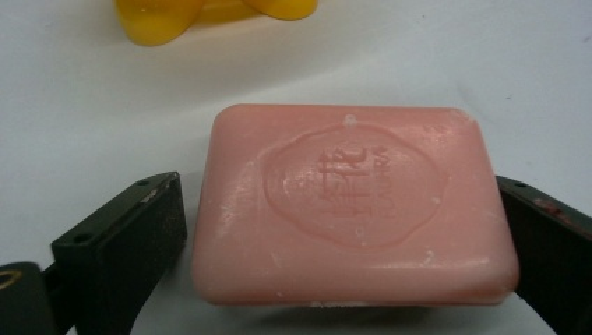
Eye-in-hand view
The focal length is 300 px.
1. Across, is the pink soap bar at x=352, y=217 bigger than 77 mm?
No
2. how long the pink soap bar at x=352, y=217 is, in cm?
7 cm
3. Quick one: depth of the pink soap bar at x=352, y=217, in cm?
6 cm
